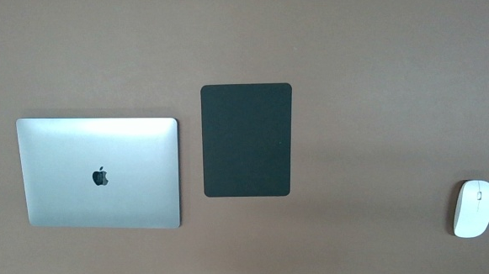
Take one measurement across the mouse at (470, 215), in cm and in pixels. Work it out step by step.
Physical size ≈ 11.2 cm
Endpoints: (470, 180), (470, 237)
Apparent size = 237 − 180 = 57 px
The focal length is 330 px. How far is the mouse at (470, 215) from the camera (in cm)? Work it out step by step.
Depth = focal length × physical size / apparent size = 330 × 11.2 / 57 = 64.8 cm
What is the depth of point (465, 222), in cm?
60.7
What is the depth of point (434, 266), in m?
0.649
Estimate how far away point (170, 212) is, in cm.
63.0
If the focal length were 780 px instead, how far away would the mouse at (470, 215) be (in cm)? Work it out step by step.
Depth = focal length × physical size / apparent size = 780 × 11.2 / 57 = 153.3 cm
